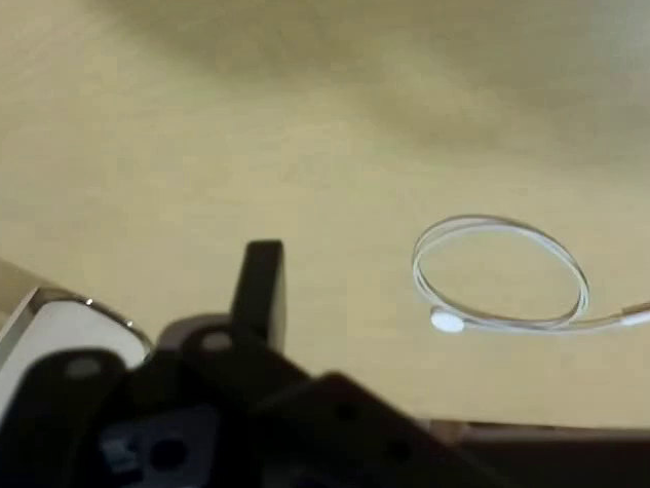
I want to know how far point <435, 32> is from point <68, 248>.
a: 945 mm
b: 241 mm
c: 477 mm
c
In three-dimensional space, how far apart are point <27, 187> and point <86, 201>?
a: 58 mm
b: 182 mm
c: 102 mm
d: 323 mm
a
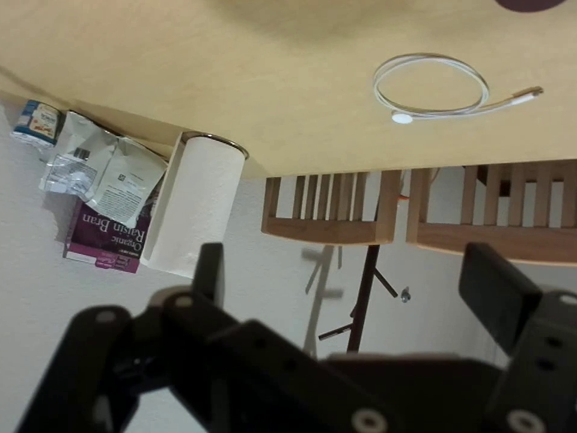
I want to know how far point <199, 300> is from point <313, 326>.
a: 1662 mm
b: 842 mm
a
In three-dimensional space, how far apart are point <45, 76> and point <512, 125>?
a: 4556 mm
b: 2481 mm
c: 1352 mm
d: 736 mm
d
